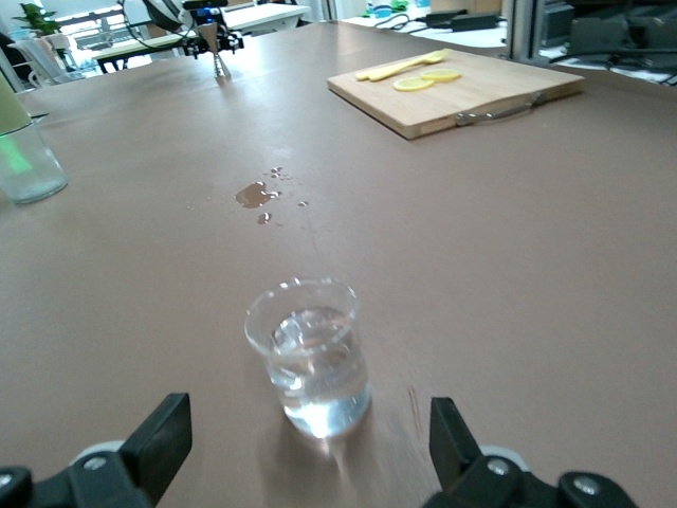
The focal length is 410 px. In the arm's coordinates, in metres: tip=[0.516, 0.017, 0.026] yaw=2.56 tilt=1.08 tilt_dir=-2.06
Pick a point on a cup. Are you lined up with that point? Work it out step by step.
Cup: pixel (299, 325)
Spot straight below the gripper: (330, 448)
Offset right in the image ~ -0.011 m
Offset up in the image ~ 0.053 m
Image right, in the arm's axes = (cos(yaw), sin(yaw)) = (cos(2.56), sin(2.56)) = (-0.836, 0.549)
Image up, in the arm's axes = (-sin(yaw), cos(yaw)) = (-0.549, -0.836)
Move = offset right * image right + offset up * image up = -0.011 * (-0.836, 0.549) + 0.053 * (-0.549, -0.836) = (-0.020, -0.050) m
New position = tip + move = (0.516, 0.017) + (-0.020, -0.050) = (0.496, -0.033) m
Distance to move = sqrt((-0.020)**2 + (-0.050)**2) = 0.054 m
Lined up (within 0.02 m)? 0.054 >= 0.02, so no
